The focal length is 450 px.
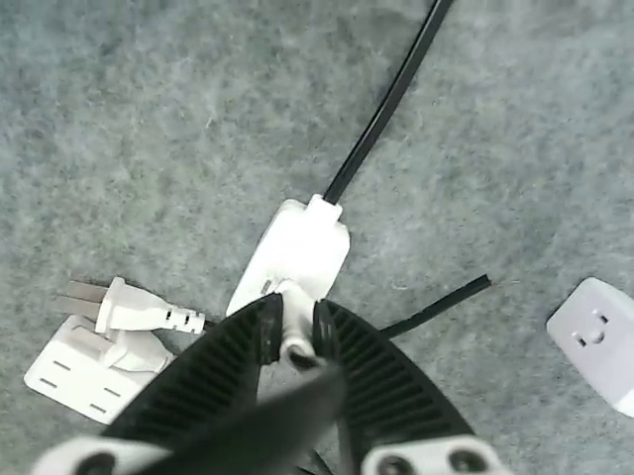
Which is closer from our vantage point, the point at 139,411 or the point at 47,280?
the point at 139,411

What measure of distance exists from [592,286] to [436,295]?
6.1 cm

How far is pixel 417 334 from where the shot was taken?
0.195 m

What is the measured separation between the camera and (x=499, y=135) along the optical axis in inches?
6.27

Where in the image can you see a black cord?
(386,110)

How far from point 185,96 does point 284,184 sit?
44 mm

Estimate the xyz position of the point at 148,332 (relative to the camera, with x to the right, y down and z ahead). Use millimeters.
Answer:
(-74, 39, 185)

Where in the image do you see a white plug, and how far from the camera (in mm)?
[295, 346], 120 mm

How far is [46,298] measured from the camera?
181mm

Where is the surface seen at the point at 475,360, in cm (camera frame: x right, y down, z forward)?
(6.7, 5.5, 20.2)

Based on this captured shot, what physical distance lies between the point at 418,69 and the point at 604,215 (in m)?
0.094

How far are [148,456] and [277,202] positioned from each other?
0.108 metres

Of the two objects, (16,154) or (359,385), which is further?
(16,154)

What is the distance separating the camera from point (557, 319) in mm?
187

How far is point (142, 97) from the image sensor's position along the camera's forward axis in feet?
0.489

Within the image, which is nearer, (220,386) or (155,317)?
(220,386)

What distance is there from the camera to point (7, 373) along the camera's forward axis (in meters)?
0.196

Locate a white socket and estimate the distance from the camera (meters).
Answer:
[298, 242], 0.153 meters

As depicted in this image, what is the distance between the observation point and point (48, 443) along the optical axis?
21.5 centimetres

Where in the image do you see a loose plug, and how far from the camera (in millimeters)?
(134, 308), 166 millimeters

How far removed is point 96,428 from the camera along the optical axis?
211mm
